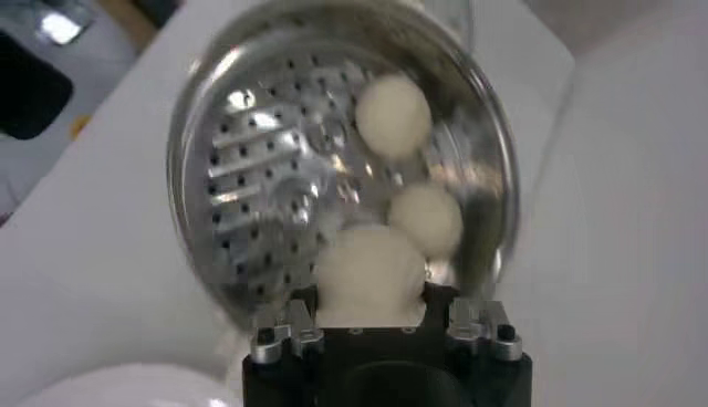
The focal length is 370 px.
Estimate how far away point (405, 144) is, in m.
0.34
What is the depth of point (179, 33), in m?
0.45
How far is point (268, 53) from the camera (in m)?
0.31
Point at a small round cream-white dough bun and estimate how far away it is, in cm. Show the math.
Location: (394, 121)
Edges: (371, 83), (416, 151)
Size in the image = sqrt((416 - 371)^2 + (151 - 83)^2) = 82 px
True size ≈ 7.6 cm
Distance = focal length * true size / size in the image = 370 * 7.6 / 82 = 34.3 cm
